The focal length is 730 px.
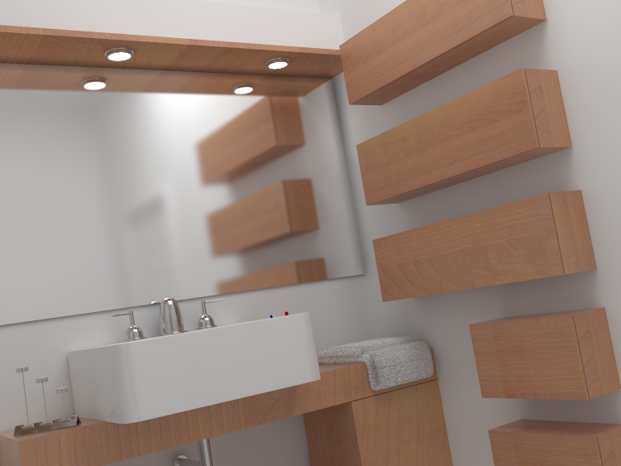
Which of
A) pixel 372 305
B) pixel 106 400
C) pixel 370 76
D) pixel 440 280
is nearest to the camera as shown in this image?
pixel 106 400

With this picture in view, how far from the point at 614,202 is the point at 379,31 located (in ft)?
3.55

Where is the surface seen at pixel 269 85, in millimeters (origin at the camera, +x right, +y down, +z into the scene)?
(-174, -619, 3086)

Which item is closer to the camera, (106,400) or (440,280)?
(106,400)

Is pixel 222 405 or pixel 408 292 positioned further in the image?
pixel 408 292

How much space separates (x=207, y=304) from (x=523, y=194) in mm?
1219

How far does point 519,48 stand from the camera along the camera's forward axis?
2.38 m

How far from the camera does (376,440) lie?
2.65m

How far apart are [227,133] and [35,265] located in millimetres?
907

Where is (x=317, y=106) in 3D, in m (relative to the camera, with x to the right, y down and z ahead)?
(0.03, -0.55, 3.20)

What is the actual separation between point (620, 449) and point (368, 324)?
125 cm

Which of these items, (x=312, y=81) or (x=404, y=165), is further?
(x=312, y=81)

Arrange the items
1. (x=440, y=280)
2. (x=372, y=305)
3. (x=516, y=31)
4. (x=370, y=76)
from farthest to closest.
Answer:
(x=372, y=305) > (x=370, y=76) > (x=440, y=280) > (x=516, y=31)

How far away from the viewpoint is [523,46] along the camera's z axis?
93.2 inches

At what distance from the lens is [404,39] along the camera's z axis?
8.54 feet

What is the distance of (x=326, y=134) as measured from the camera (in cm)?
320

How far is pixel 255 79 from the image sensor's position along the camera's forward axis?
10.0 ft

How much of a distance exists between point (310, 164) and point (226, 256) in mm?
578

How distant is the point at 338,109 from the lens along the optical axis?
3.25 m

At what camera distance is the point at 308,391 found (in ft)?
8.31

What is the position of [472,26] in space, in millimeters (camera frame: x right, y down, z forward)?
(518, -661, 2328)

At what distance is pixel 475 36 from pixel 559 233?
2.26 ft

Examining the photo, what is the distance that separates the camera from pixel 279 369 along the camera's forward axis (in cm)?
228
